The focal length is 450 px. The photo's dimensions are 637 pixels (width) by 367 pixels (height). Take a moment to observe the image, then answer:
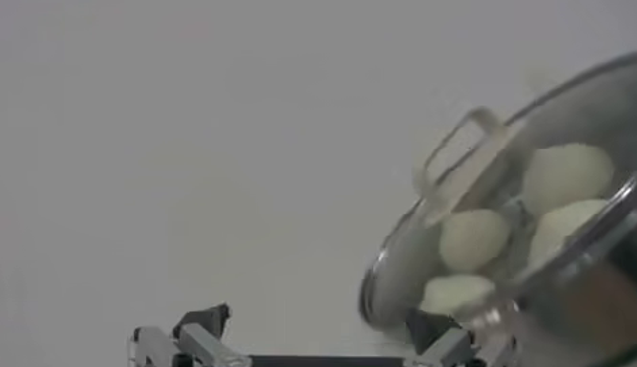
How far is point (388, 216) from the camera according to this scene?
685 millimetres

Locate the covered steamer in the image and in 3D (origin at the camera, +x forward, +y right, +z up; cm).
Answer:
(622, 281), at (24.3, 16.4, -5.3)

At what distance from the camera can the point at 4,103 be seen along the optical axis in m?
0.606

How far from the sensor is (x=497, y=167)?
480mm

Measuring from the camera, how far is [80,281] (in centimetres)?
59.8

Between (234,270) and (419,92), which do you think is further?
(419,92)

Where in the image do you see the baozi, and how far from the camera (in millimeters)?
[474,239], 444 millimeters

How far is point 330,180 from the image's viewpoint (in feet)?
2.212

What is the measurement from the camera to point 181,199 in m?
0.633

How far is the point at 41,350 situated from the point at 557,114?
694mm

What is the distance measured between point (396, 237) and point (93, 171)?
0.431 m

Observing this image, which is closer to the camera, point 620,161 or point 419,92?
point 620,161

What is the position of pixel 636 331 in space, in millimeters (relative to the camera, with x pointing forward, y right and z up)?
(245, 174, -81)

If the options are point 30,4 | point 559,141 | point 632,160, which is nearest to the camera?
point 632,160

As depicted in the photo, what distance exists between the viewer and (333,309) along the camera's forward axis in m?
0.656

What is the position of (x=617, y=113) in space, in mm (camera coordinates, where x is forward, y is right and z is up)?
(404, 264, 62)

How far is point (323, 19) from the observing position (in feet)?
2.288

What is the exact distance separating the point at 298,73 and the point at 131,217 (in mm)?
323

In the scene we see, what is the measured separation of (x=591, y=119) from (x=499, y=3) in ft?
1.276
